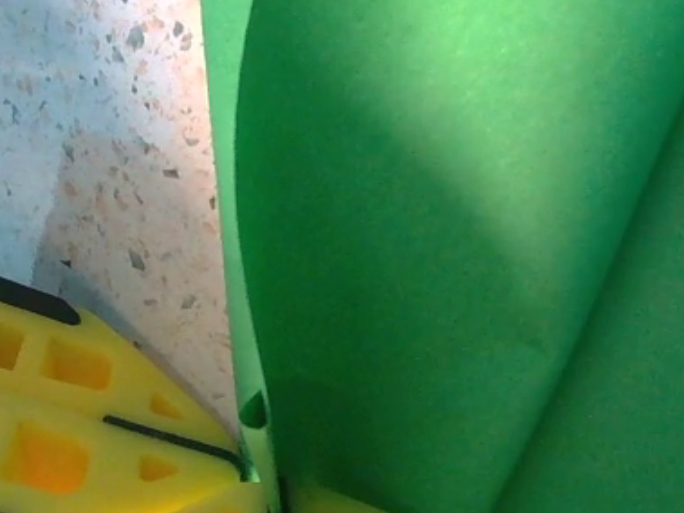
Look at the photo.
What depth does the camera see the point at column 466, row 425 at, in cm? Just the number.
8.0
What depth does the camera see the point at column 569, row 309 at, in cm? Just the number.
7.2
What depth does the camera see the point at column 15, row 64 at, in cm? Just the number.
12.2
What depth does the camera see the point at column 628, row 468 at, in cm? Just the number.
7.3
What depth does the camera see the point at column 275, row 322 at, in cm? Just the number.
8.8
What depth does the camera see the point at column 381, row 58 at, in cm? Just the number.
7.4
